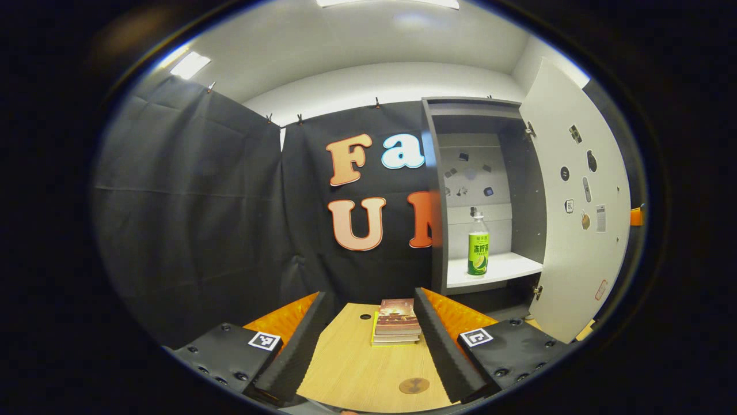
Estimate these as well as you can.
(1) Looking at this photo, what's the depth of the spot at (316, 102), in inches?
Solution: It's 61.6 in away.
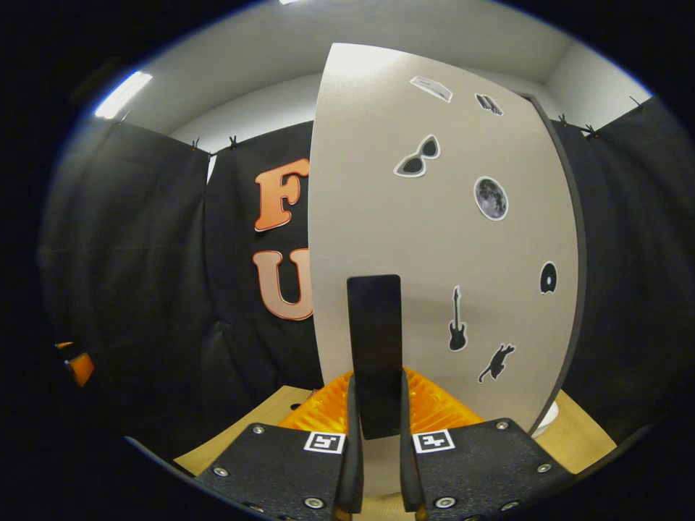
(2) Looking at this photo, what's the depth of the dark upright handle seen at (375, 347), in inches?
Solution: It's 6.1 in away.
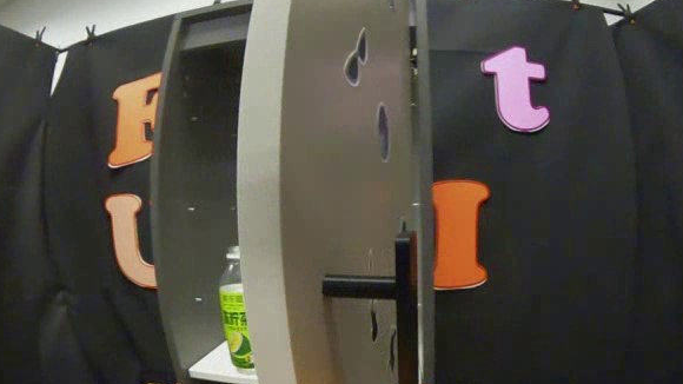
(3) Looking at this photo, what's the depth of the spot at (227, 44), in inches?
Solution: It's 21.3 in away.
